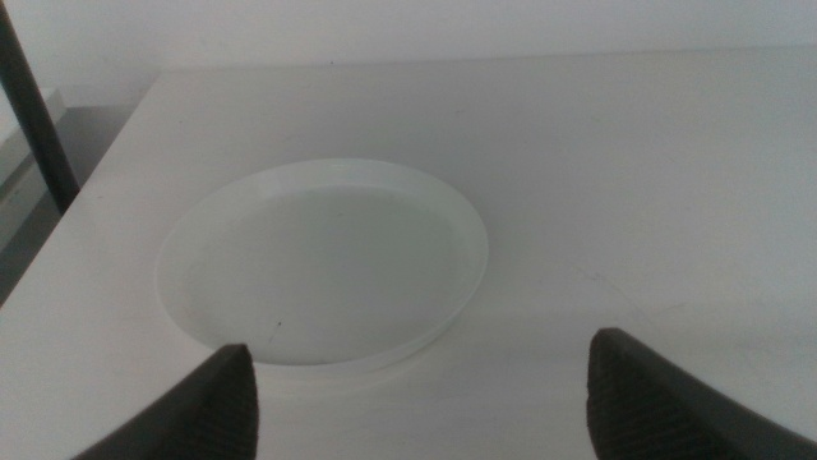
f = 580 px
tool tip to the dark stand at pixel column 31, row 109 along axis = 11 in.
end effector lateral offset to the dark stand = 10 in to the left.
